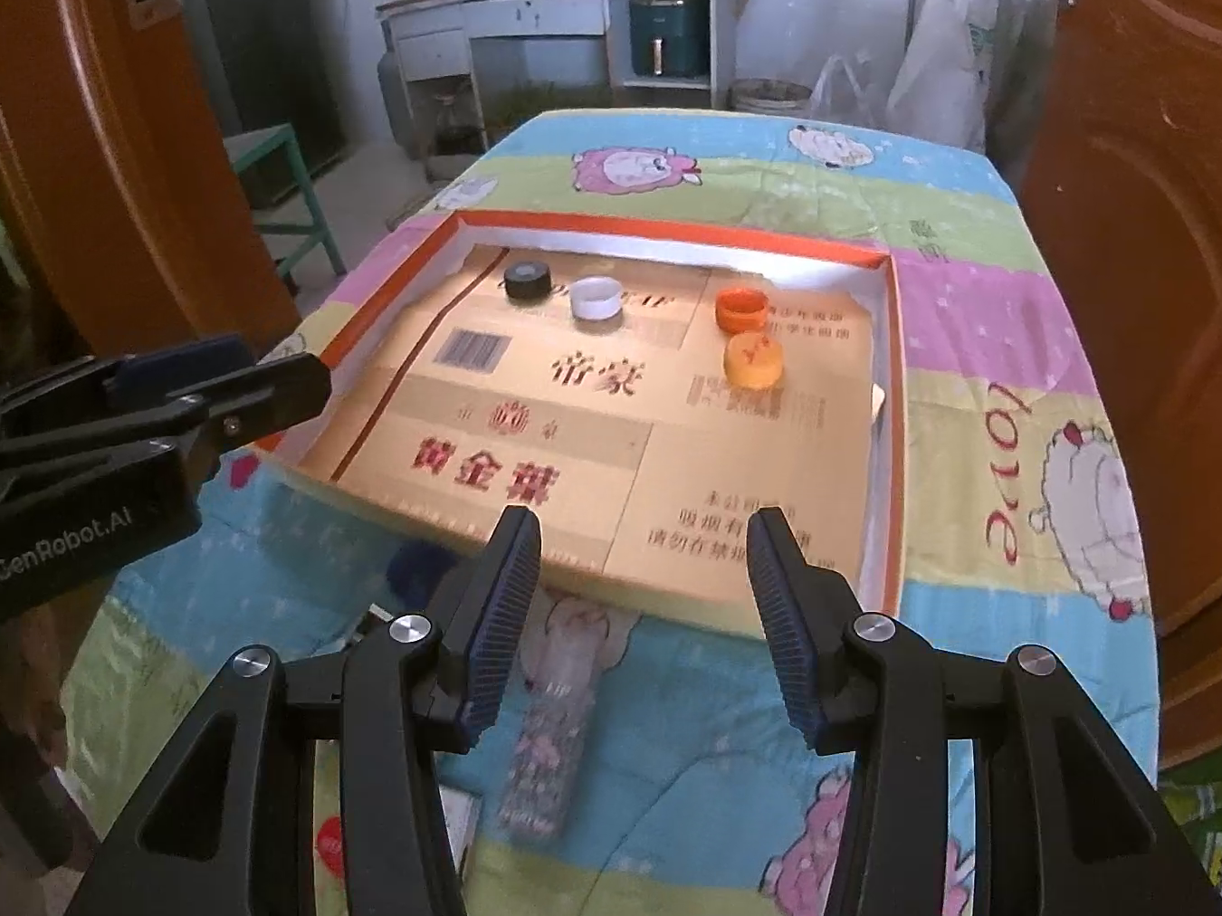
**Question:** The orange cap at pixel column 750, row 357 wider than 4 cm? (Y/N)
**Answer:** N

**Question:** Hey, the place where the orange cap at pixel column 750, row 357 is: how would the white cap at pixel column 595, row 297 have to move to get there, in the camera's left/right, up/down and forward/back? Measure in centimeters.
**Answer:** right: 8.1 cm, down: 3.6 cm and back: 4.9 cm

